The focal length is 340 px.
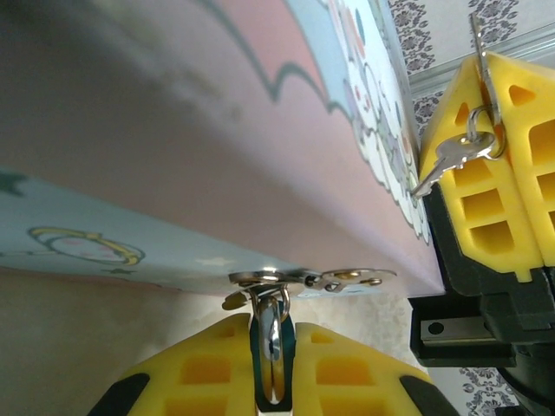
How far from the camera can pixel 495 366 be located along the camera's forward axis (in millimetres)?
123

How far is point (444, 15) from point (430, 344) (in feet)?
2.07

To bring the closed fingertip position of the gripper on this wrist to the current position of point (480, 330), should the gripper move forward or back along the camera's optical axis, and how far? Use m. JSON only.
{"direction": "forward", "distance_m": 0.033}

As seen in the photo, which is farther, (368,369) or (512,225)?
(512,225)

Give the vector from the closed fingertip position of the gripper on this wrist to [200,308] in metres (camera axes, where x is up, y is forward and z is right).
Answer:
(0.001, 0.023, -0.025)

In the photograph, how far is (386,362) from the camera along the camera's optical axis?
0.221 feet

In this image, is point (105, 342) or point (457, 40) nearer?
point (105, 342)

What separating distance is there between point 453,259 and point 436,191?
2.3cm

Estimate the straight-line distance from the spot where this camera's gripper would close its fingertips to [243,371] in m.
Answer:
0.03

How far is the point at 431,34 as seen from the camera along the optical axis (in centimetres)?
61.1

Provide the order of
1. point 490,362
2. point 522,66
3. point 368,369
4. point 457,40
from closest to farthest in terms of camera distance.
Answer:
1. point 368,369
2. point 522,66
3. point 490,362
4. point 457,40

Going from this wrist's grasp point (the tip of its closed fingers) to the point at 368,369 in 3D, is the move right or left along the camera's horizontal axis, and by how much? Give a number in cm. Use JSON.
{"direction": "right", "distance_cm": 1.8}

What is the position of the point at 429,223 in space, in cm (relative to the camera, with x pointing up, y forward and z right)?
(-0.4, 10.8, 5.0)

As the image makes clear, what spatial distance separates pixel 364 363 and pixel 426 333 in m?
0.08

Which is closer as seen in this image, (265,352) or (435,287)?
(265,352)

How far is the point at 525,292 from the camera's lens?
0.10 m

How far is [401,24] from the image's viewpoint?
1.936 feet

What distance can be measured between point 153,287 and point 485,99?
0.349 feet

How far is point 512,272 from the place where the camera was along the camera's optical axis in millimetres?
99

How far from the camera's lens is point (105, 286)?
8.8 cm

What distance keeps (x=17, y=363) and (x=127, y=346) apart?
2.6 cm

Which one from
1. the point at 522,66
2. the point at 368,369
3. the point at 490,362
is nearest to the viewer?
the point at 368,369

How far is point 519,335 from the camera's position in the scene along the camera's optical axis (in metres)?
0.11

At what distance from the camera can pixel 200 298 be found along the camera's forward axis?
117 millimetres

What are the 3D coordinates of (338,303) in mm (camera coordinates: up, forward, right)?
(-63, 230, 45)

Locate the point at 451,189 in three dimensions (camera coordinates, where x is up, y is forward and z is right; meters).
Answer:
(0.006, 0.101, 0.053)
